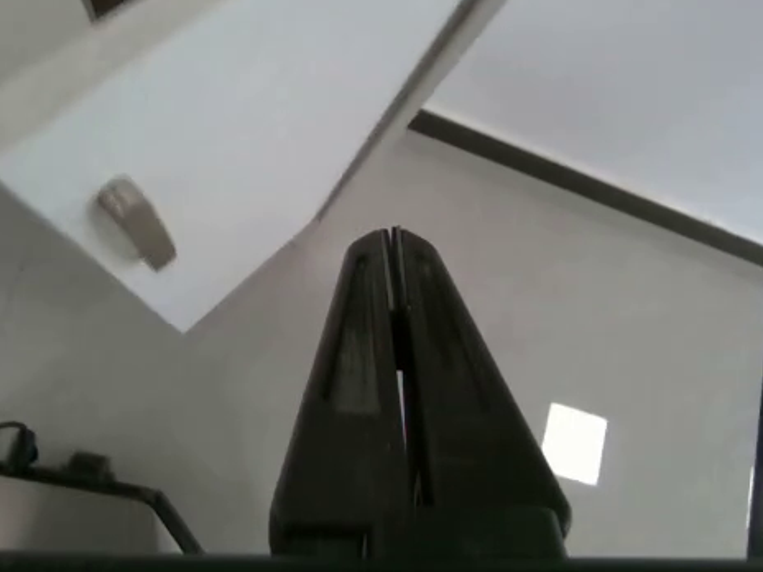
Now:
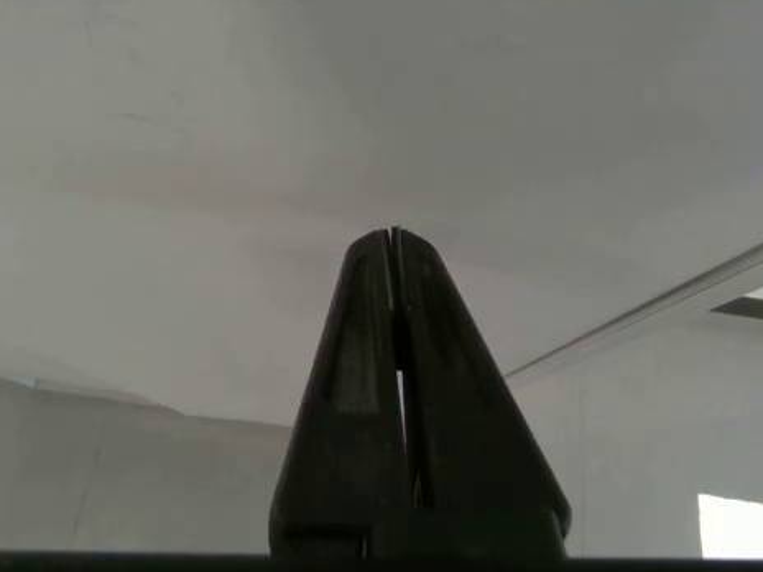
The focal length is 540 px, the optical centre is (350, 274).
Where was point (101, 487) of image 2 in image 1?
[41, 242]
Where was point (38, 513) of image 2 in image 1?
out of view
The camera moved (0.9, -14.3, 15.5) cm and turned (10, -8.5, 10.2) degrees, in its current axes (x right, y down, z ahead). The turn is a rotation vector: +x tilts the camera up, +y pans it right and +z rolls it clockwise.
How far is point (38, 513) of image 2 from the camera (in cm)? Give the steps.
Match in image 1: out of view, so can't triangulate
Depth by eye ≈ 85.2 cm
